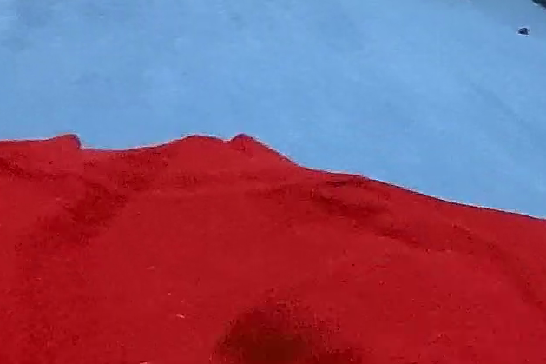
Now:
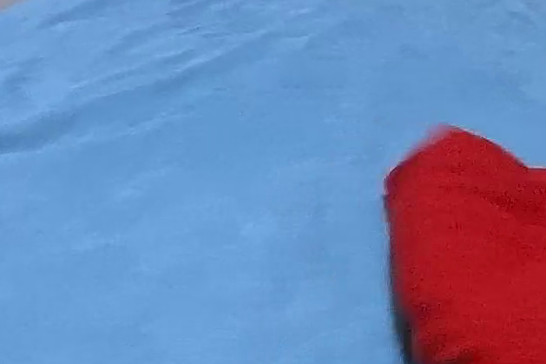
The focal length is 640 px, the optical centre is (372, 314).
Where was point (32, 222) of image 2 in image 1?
out of view
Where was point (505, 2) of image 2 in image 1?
out of view
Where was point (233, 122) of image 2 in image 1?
out of view
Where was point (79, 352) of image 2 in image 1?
out of view
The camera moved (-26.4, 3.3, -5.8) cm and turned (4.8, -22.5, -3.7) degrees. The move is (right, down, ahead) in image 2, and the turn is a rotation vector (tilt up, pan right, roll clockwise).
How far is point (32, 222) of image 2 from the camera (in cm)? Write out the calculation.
In image 1: out of view, so can't triangulate
Estimated depth ≈ 22.9 cm
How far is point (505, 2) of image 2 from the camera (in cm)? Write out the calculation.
In image 1: out of view, so can't triangulate
Estimated depth ≈ 70.2 cm
